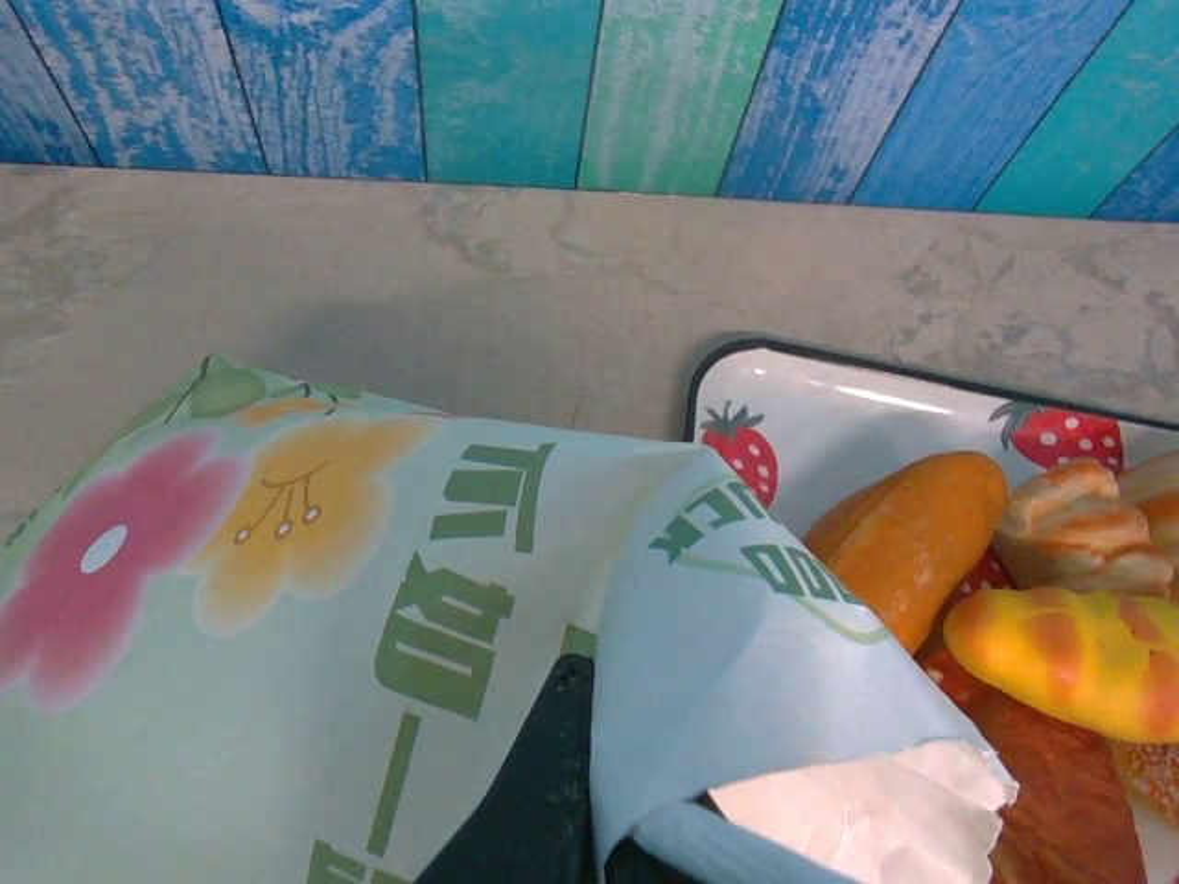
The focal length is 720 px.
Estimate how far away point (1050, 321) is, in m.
0.451
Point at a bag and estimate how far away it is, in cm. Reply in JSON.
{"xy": [691, 691], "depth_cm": 7.3}
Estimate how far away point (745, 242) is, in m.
0.445
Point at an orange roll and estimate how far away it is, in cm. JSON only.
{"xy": [912, 535], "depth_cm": 30.1}
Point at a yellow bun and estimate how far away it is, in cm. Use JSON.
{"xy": [1069, 649], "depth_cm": 27.1}
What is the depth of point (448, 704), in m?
0.118
